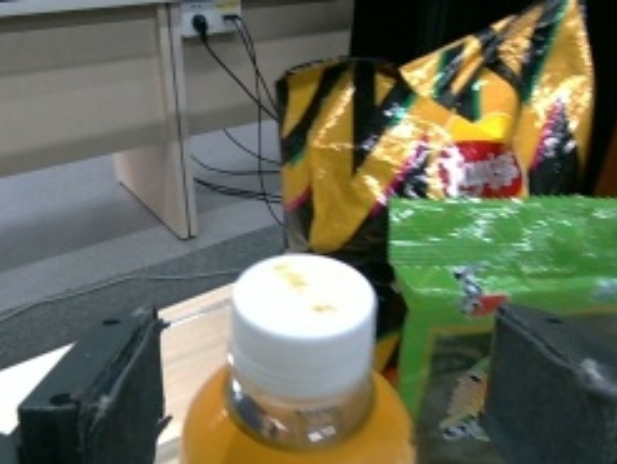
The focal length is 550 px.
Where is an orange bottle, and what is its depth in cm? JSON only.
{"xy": [297, 442], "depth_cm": 11.5}
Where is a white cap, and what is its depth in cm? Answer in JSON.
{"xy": [304, 297], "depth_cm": 11.1}
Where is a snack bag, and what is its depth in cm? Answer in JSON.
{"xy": [613, 262], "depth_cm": 17.9}
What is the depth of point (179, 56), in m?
1.368
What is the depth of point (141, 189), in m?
1.831
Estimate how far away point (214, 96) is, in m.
1.493
